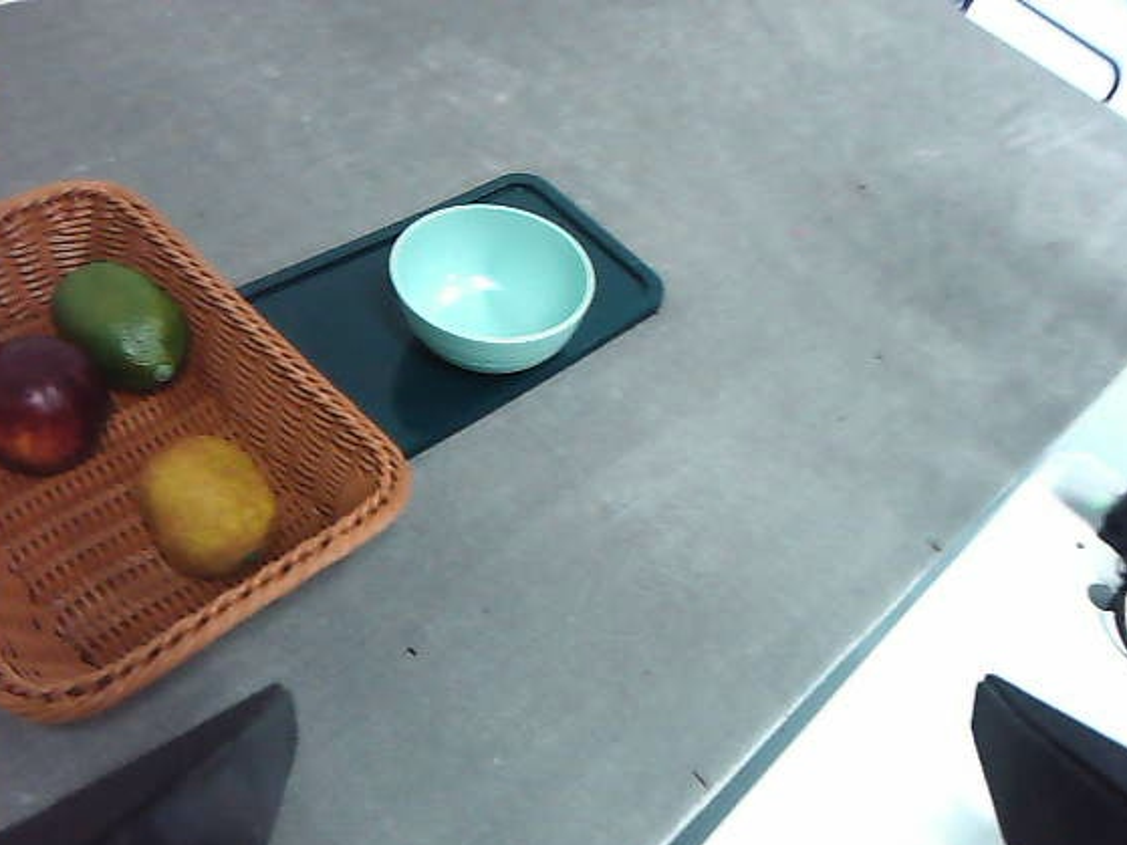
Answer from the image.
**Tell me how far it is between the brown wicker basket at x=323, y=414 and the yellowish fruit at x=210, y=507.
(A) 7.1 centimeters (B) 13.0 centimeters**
A

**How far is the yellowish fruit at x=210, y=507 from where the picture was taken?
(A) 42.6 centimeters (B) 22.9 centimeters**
A

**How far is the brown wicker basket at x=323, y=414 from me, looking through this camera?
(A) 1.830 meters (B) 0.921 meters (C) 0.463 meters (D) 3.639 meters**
C

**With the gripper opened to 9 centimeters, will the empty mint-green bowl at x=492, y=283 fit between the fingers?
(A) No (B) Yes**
A

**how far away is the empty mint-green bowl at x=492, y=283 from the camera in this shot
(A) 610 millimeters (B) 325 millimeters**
A

